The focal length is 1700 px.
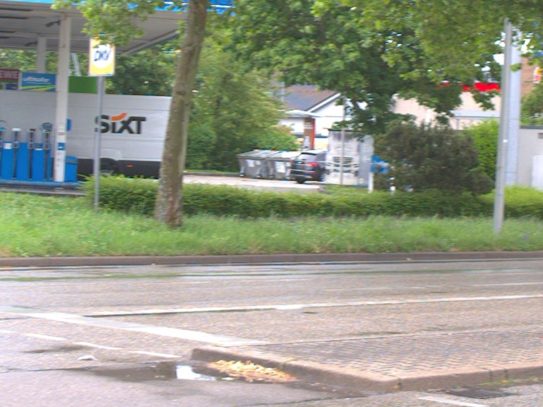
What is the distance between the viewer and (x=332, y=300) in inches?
762

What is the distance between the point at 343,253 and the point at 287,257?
135 cm

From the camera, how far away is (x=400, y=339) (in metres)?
14.4

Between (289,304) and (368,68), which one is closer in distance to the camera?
(289,304)

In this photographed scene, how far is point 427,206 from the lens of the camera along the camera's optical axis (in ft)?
130

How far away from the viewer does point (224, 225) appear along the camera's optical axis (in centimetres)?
2834

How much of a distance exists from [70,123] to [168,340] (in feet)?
98.9

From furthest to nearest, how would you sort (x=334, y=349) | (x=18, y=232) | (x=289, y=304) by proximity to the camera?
(x=18, y=232)
(x=289, y=304)
(x=334, y=349)

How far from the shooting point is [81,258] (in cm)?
2508

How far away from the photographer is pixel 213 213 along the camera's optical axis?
99.8 feet

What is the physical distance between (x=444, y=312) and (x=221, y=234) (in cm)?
974

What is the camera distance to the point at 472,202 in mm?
40720

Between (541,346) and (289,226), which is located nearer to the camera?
(541,346)

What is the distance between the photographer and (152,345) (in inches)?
547

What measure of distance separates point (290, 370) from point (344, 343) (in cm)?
137

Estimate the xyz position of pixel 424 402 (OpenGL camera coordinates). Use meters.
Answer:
(1.02, -1.32, -11.44)

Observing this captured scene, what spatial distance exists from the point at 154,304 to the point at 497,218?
19084 mm

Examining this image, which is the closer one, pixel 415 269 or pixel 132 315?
pixel 132 315

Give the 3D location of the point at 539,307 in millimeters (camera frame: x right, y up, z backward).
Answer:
(3025, -1172, -19442)

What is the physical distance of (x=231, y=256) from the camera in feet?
89.4

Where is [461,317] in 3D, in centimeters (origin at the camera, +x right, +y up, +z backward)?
(197, -118, -1783)

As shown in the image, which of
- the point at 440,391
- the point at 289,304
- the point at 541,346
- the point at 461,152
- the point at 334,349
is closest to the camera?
the point at 440,391

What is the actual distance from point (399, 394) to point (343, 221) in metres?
21.1
